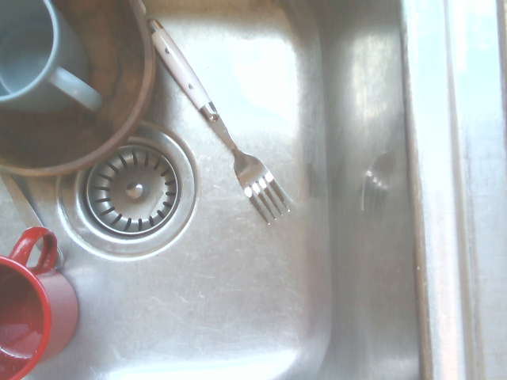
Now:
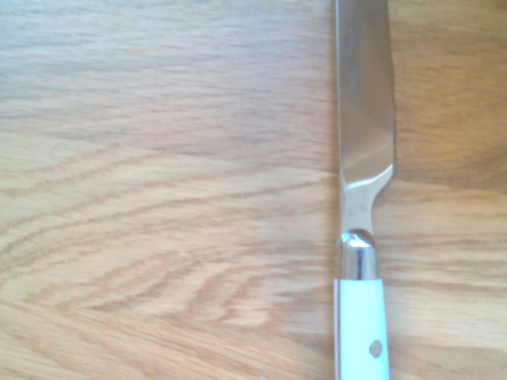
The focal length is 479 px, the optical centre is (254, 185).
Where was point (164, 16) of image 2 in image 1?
out of view
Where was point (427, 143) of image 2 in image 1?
out of view
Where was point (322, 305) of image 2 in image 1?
out of view
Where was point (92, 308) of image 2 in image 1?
out of view
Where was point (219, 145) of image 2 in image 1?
out of view
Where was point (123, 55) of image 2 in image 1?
out of view
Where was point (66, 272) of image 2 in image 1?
out of view
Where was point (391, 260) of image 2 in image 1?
out of view
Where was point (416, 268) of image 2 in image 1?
out of view
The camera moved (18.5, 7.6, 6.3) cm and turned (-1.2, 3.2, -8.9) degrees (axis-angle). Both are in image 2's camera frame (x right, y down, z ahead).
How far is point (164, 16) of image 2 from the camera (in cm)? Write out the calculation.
In image 1: out of view, so can't triangulate
Depth by eye ~ 14.5 cm
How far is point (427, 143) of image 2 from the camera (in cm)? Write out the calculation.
In image 1: out of view, so can't triangulate
Depth by eye ~ 14.6 cm
